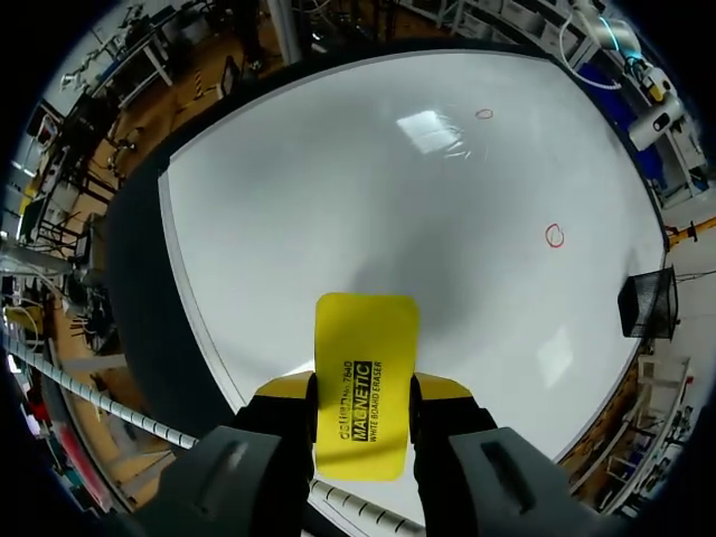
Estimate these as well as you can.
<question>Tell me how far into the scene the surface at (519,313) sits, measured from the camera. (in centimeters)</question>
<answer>17.5 cm</answer>
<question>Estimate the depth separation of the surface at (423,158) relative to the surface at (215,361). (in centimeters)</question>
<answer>2.8 cm</answer>
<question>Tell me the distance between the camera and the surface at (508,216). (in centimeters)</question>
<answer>18.8 cm</answer>
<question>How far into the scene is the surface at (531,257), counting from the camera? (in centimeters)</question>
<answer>18.3 cm</answer>
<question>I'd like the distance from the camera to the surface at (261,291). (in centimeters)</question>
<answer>17.6 cm</answer>
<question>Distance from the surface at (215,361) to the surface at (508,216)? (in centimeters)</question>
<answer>29.8 cm</answer>
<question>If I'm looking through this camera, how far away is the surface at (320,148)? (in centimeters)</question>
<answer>19.5 cm</answer>
